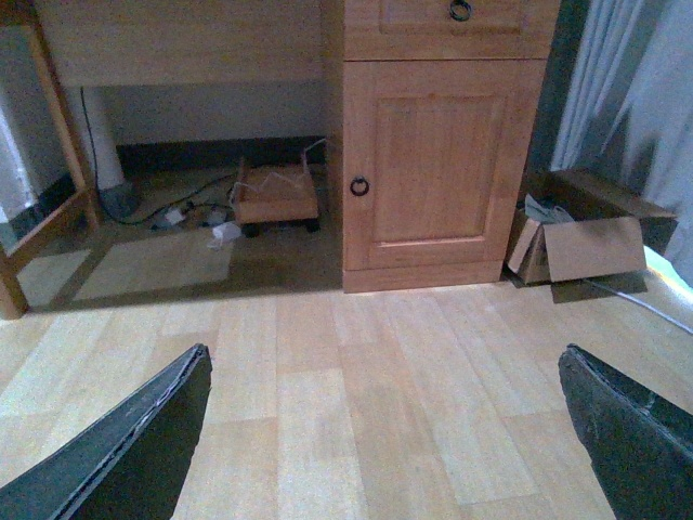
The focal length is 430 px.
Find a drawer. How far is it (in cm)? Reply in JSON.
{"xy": [383, 29], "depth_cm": 78.9}
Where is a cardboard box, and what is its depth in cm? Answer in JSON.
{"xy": [604, 244], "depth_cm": 90.8}
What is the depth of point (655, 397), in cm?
8.0
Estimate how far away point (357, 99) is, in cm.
84.4
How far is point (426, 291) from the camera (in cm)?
105.6
